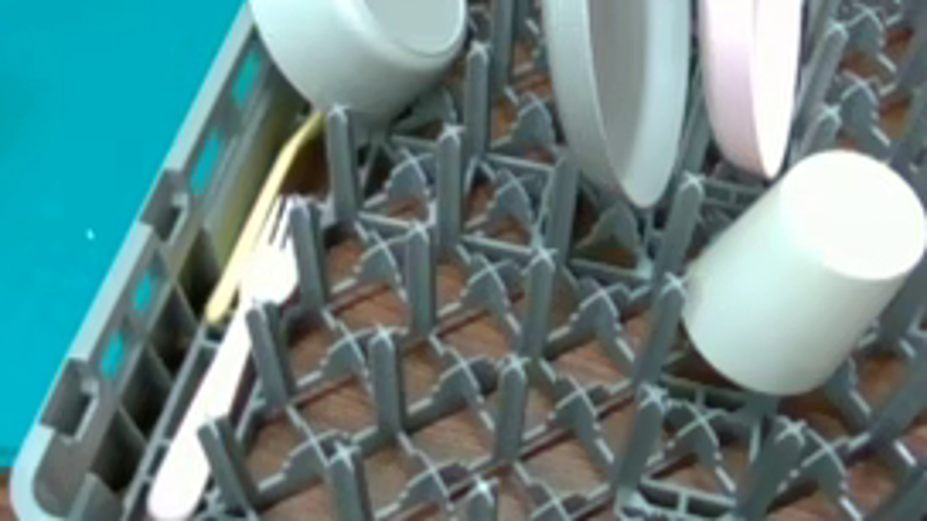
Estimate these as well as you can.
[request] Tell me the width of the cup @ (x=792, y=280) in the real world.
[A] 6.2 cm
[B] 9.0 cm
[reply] [A] 6.2 cm
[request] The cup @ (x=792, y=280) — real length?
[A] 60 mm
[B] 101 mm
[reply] [B] 101 mm
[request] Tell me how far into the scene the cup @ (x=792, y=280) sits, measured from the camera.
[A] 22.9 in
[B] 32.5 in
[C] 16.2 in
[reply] [C] 16.2 in
